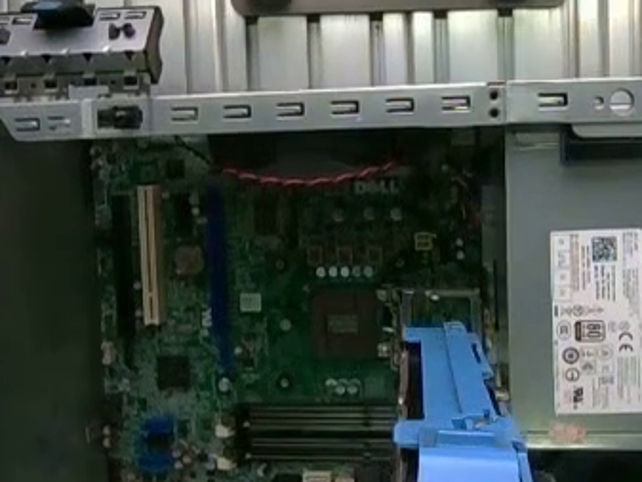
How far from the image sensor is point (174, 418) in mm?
496

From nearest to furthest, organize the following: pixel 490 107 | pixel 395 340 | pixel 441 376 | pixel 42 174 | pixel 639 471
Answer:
1. pixel 441 376
2. pixel 490 107
3. pixel 639 471
4. pixel 42 174
5. pixel 395 340

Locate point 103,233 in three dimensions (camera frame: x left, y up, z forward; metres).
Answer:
(0.136, 0.005, 0.492)

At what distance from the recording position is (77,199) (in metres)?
0.474

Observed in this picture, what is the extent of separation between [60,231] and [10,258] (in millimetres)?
64

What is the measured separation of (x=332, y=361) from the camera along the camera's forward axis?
0.472 metres

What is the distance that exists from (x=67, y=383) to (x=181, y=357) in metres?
0.068

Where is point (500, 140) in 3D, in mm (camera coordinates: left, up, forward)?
(-76, 43, 313)

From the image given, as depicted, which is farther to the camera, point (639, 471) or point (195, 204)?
point (195, 204)

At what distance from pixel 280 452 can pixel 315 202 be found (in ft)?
0.519

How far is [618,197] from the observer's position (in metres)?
0.296

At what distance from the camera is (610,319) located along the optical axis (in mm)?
302

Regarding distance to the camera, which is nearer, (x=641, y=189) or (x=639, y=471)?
(x=641, y=189)

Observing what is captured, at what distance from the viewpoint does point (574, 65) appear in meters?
0.443

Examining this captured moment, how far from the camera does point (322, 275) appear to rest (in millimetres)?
461

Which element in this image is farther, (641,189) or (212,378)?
(212,378)

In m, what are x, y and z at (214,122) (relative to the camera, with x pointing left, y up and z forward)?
(0.043, 0.048, 0.310)

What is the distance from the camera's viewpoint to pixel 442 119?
292 millimetres

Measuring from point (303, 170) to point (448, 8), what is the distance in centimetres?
19.3

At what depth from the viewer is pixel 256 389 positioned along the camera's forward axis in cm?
48.4

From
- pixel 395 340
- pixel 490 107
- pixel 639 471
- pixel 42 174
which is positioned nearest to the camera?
pixel 490 107

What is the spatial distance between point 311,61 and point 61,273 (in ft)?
0.637

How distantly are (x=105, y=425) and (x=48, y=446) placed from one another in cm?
6.9
